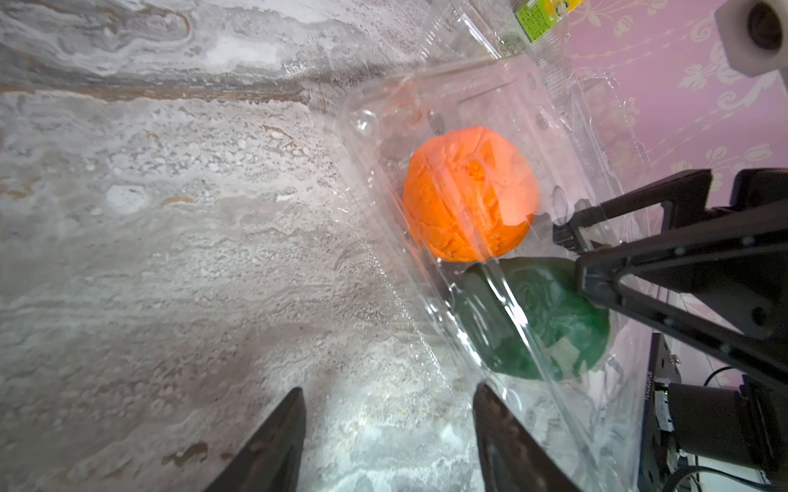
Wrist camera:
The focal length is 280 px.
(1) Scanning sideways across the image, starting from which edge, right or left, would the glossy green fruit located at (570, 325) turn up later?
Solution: Left
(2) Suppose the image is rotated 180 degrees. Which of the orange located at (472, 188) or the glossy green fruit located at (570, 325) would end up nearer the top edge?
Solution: The glossy green fruit
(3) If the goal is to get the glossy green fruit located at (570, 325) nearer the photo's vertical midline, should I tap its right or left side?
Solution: Right
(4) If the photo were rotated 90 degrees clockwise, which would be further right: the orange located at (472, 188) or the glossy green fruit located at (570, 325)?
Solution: The orange
